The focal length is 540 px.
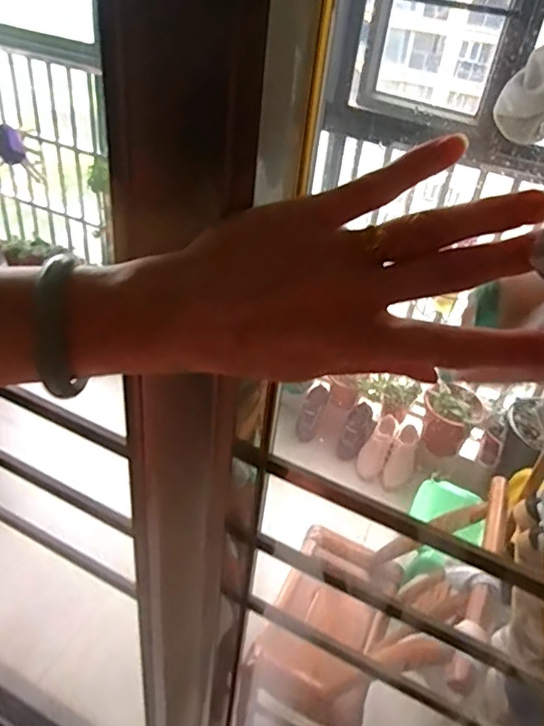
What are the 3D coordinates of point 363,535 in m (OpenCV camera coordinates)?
(0.288, 0.528, 1.713)

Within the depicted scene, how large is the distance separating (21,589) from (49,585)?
0.07 m

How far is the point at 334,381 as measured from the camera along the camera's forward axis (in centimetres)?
207.7

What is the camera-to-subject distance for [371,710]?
4.574 feet

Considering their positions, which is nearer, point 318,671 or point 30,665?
point 318,671

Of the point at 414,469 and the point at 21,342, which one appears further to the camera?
the point at 414,469

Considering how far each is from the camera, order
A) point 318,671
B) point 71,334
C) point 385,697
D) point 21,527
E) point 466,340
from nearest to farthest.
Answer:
point 466,340 → point 71,334 → point 21,527 → point 318,671 → point 385,697

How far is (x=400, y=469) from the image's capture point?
1.99m

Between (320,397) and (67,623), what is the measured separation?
3.534ft

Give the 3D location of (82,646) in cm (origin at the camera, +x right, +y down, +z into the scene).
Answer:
(-48.6, 72.2, 149.1)

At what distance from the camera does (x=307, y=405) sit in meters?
2.08

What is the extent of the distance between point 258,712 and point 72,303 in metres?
1.32

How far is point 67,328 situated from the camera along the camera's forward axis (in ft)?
0.79

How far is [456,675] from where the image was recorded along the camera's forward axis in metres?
0.83

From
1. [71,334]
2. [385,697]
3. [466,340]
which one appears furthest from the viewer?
[385,697]

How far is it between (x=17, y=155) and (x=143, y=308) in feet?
8.12

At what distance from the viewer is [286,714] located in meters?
1.28

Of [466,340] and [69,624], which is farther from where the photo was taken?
[69,624]

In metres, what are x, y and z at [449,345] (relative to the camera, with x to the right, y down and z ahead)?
(0.075, -0.008, 0.222)

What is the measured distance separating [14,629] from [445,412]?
144.4 centimetres

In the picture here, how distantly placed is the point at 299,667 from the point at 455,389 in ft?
3.59

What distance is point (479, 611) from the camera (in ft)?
3.05

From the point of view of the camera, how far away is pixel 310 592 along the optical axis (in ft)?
4.35
